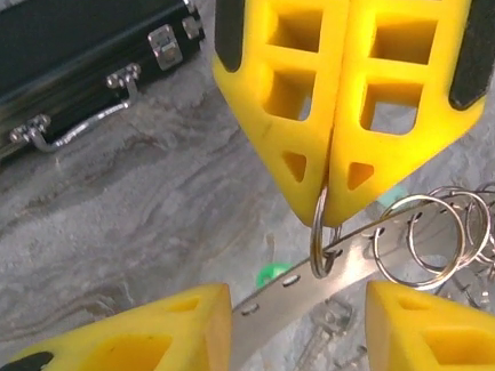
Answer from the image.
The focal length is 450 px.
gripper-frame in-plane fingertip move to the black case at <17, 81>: 24 cm left and 5 cm down.
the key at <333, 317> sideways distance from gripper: 2 cm right.
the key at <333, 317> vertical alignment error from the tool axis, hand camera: 14 cm down.
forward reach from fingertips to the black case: 30 cm.
